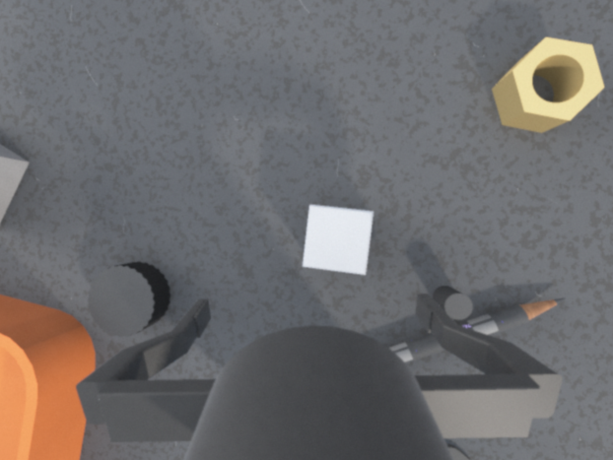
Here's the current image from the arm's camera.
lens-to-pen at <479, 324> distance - 16.5 centimetres
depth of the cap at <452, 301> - 15.6 centimetres
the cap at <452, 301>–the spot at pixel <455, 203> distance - 5.9 centimetres
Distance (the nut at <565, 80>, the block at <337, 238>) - 15.2 centimetres
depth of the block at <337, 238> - 14.9 centimetres
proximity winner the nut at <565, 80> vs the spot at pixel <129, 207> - the nut at <565, 80>
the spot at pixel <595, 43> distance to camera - 16.4 centimetres
